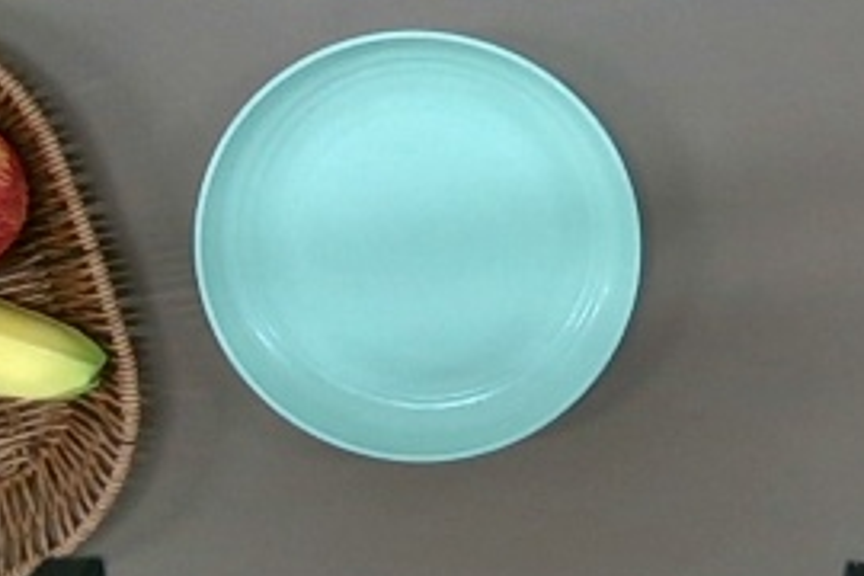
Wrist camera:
To reach the brown wicker basket at (30, 475), the pale mint-green plate at (414, 203) would have to move horizontally in the image, toward the left.
Along the image's vertical axis, the brown wicker basket at (30, 475) is displaced from the pale mint-green plate at (414, 203) in this direction: down.
